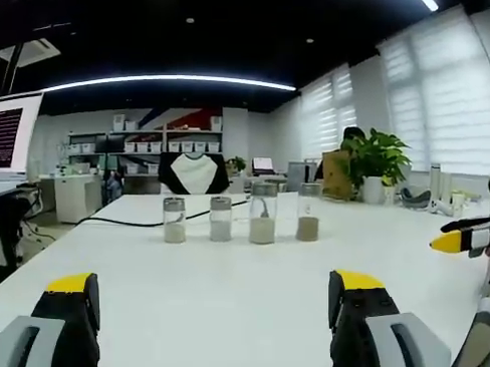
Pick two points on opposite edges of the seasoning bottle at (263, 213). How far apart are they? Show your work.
Actual size ≈ 5.0 cm
Edges: (250, 212), (275, 214)
Size in pixels = √((275 - 250)² + (214 - 212)²) = 25 px
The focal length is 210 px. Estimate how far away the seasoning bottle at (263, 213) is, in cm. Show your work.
Distance from the camera = focal length · actual size / size in pixels = 210 · 5.0 / 25 = 42.0 cm
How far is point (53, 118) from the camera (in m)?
4.29
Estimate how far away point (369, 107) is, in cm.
222.7
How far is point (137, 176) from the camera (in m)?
4.81
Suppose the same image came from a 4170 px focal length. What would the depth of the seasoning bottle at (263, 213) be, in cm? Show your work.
Distance from the camera = focal length · actual size / size in pixels = 4170 · 5.0 / 25 = 834.0 cm
